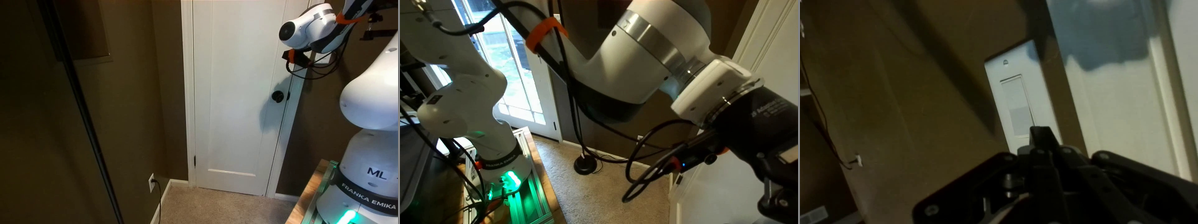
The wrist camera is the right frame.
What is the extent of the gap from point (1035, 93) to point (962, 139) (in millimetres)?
177

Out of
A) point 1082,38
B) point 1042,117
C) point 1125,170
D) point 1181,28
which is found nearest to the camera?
point 1125,170

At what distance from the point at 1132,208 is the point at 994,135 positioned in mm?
225

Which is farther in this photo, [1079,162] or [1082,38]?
[1082,38]

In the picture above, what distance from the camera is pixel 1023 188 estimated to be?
12.5cm

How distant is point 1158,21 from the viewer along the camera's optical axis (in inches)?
5.57

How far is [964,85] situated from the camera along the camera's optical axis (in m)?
0.31

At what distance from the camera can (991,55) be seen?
10.00 inches

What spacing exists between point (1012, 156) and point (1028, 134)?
131 millimetres

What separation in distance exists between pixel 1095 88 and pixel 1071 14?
0.197ft

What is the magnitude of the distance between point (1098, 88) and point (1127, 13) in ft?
0.18

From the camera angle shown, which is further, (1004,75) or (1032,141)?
(1004,75)

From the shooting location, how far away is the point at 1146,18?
14.4 cm

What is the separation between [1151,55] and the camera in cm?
14.9

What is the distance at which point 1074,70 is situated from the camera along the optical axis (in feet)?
0.61

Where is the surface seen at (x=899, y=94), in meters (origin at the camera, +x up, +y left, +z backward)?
(0.041, 0.228, -0.515)

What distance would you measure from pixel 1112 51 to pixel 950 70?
224 millimetres

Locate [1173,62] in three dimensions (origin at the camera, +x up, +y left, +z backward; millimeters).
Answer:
(32, -109, -143)

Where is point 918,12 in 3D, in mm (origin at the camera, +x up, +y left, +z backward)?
(151, 124, -344)

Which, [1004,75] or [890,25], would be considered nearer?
[1004,75]

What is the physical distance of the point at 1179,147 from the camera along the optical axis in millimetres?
156

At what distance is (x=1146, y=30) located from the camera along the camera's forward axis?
0.478 feet

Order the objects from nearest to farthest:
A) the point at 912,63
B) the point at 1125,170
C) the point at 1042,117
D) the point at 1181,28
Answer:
the point at 1125,170, the point at 1181,28, the point at 1042,117, the point at 912,63
